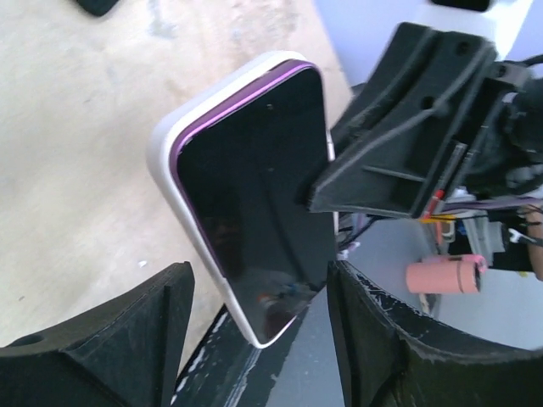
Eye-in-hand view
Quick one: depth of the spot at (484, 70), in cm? 18.6 cm.
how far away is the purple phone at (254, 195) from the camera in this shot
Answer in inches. 5.8 in.
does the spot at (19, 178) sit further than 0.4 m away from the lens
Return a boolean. False
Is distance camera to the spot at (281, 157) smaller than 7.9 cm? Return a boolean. False
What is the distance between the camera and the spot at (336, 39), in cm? 67.2 cm.
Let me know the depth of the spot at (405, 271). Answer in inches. 30.5 in.
